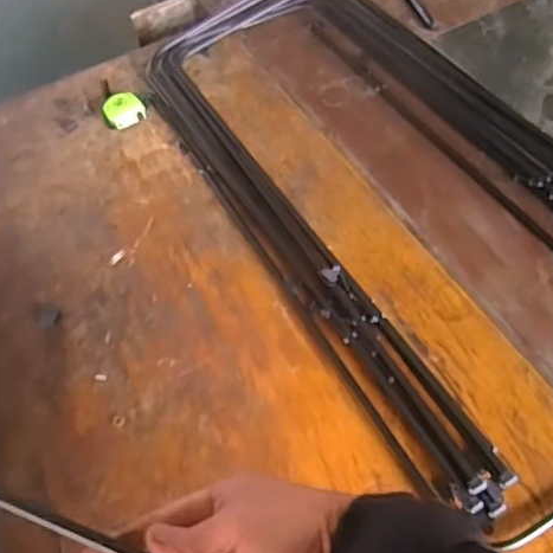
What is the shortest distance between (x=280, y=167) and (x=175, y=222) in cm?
17.7

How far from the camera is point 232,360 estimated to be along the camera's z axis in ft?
2.779

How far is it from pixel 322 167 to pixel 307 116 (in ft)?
0.402

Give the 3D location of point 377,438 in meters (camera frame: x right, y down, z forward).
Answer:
(0.112, 0.179, 0.759)

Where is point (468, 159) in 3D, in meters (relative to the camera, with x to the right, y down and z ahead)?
(0.285, -0.174, 0.983)

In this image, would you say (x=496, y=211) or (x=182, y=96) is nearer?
(x=496, y=211)

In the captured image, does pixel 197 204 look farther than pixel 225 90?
No

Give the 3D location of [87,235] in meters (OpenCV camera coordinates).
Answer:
(-0.271, -0.061, 0.994)

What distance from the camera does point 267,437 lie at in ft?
2.558

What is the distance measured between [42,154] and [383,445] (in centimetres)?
71.6

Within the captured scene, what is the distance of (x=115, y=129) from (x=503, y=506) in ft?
2.648

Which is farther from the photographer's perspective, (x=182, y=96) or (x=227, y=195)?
(x=182, y=96)

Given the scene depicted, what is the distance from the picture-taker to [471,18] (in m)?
1.203

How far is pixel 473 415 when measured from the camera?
2.455 feet

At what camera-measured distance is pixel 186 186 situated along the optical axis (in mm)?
1030

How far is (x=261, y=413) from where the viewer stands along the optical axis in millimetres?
800

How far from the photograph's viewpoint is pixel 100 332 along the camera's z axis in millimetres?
897

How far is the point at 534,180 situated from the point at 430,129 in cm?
18.9

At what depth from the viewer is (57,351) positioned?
89.1 cm

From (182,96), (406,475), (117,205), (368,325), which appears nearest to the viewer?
(406,475)

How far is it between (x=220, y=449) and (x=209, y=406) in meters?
0.056

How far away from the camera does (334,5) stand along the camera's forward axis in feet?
3.828

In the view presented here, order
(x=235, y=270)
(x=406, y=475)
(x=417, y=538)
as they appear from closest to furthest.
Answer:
(x=417, y=538) < (x=406, y=475) < (x=235, y=270)
